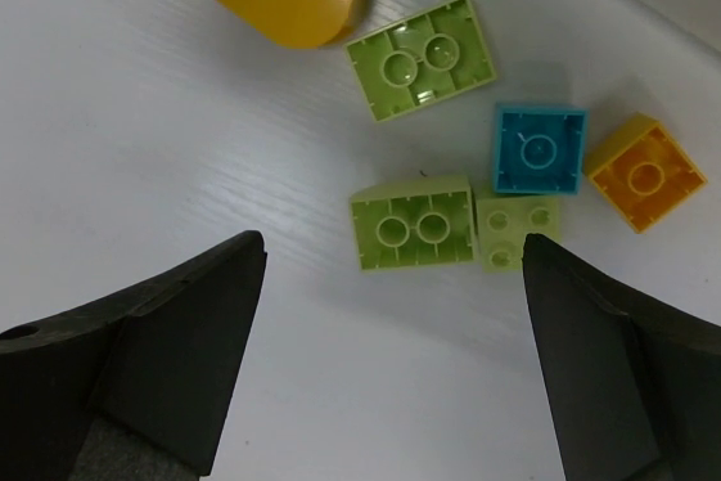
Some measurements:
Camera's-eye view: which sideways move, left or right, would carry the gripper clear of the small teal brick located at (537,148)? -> Left.
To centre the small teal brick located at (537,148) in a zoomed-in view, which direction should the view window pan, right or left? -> Right.
